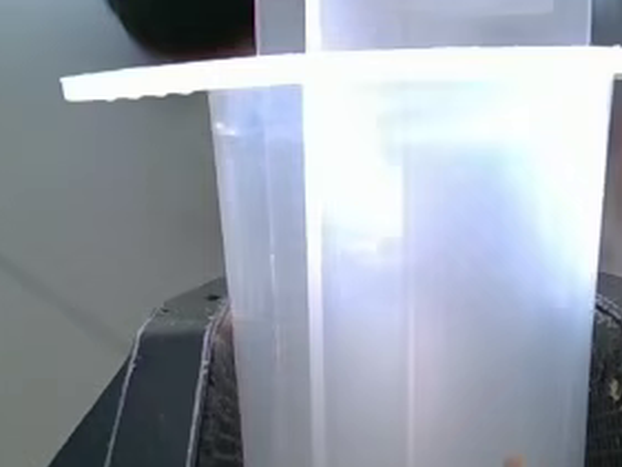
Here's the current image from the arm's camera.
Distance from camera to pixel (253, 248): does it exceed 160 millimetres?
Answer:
No.
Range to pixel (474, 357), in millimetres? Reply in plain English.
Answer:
The photo places pixel (474, 357) at a depth of 75 millimetres.
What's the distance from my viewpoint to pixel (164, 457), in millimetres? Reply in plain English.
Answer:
Pixel (164, 457) has a depth from the camera of 67 millimetres.
